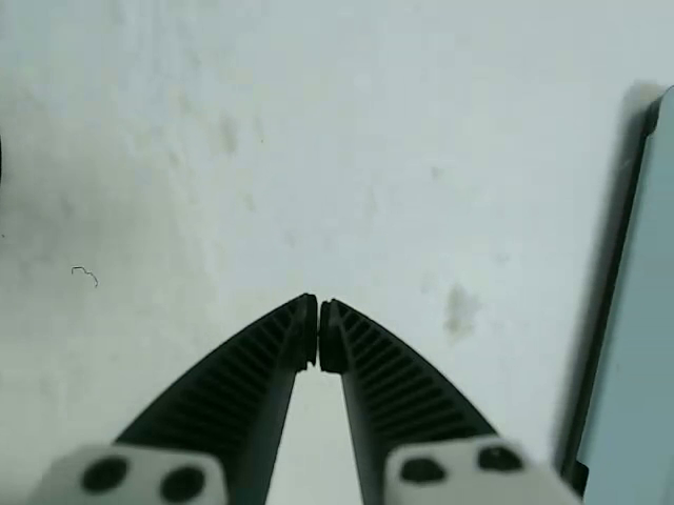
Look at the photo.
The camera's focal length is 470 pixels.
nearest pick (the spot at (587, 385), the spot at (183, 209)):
The spot at (183, 209)
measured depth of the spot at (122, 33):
8.8 in
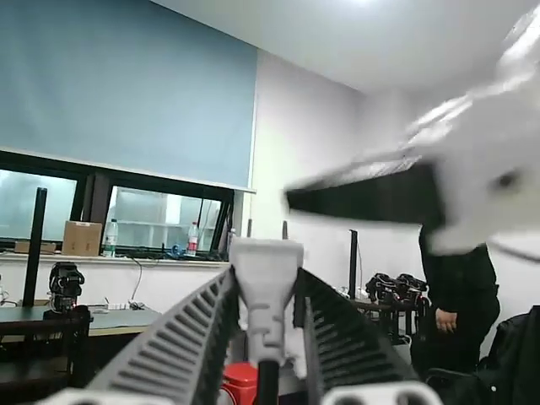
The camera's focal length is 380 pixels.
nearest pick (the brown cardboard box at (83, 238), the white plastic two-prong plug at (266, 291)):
The white plastic two-prong plug
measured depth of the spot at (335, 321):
3.8 in
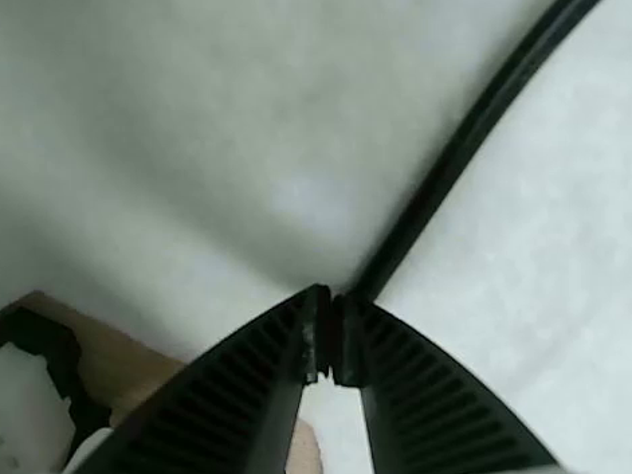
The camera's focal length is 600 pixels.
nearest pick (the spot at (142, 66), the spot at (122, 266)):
The spot at (142, 66)
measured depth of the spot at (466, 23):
3.7 in
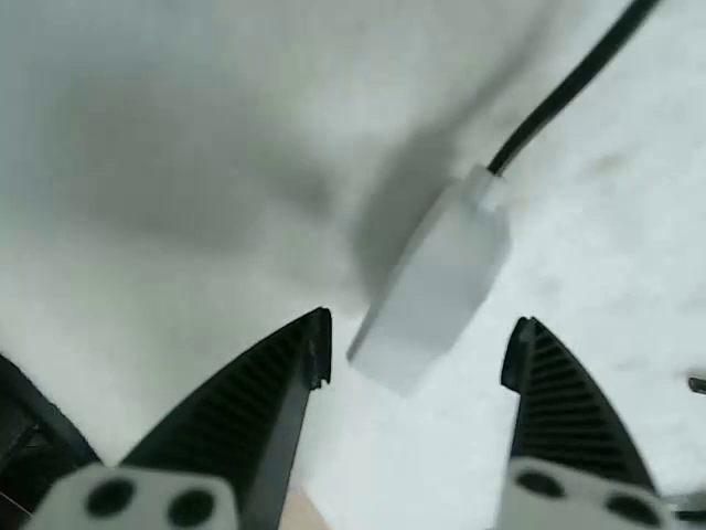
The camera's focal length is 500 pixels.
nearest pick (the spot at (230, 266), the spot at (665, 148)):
The spot at (665, 148)
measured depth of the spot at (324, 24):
4.5 in
